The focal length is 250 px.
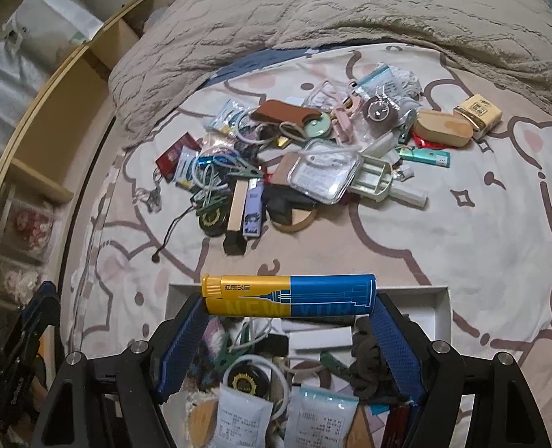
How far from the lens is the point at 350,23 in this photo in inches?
14.18

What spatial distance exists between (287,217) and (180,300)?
17.4 centimetres

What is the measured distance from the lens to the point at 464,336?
18.4 centimetres

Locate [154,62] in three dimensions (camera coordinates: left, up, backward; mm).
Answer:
(313, 410, -485)

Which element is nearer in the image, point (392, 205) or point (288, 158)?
point (392, 205)

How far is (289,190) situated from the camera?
305mm

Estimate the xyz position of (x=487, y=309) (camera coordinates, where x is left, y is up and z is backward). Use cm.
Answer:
(-22.2, -9.0, -18.3)

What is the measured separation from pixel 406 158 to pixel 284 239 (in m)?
0.189

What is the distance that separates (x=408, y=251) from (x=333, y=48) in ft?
1.359

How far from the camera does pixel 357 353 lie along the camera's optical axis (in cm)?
17.7

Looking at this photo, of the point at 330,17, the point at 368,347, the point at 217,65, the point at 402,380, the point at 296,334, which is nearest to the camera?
the point at 402,380

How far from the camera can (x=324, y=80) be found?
379 mm

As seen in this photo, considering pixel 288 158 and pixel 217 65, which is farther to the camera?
pixel 217 65

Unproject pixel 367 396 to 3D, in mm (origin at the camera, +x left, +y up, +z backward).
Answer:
(-76, -147, -166)

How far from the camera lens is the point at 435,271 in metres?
0.225

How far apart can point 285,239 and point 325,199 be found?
0.243 ft

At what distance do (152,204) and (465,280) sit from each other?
48.9 cm

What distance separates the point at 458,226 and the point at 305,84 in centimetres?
34.2

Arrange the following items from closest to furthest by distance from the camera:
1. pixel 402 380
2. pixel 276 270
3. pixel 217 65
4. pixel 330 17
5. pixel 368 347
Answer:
1. pixel 402 380
2. pixel 368 347
3. pixel 276 270
4. pixel 330 17
5. pixel 217 65

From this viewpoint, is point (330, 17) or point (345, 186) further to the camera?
point (330, 17)

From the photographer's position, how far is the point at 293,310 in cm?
10.0

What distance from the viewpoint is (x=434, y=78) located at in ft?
0.992

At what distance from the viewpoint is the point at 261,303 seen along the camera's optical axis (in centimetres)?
10.2
